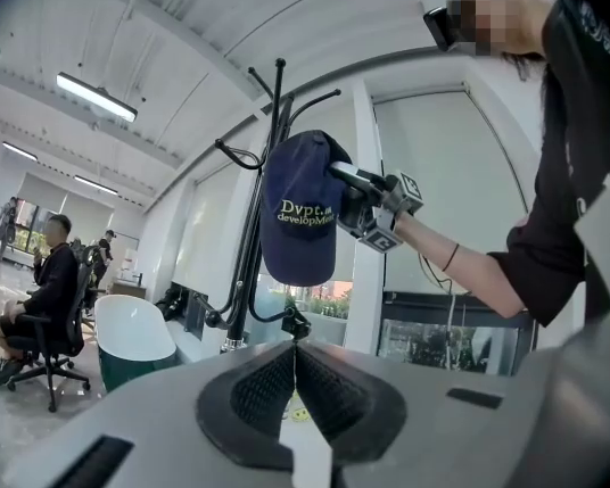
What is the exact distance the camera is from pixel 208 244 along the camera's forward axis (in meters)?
1.652

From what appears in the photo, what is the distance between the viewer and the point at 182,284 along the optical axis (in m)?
1.753

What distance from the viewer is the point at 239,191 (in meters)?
1.301

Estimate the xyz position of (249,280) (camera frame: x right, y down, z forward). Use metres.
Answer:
(-0.107, 0.071, 0.317)

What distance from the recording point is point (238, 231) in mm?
1146

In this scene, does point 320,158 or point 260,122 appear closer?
point 320,158

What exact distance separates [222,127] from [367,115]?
1.612 m

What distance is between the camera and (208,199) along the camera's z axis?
199.1cm

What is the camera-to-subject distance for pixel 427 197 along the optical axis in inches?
30.49

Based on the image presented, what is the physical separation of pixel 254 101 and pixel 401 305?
1.989 meters

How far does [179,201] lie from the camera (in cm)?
222.1

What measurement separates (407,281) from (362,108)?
1038mm

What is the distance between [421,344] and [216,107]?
2711 millimetres

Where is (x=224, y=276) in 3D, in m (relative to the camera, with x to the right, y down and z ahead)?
(-0.542, 0.222, 1.075)

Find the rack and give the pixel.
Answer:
(257, 167)

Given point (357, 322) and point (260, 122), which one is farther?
point (260, 122)

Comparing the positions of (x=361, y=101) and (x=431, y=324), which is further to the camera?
(x=361, y=101)

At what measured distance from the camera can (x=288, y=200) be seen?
0.250m
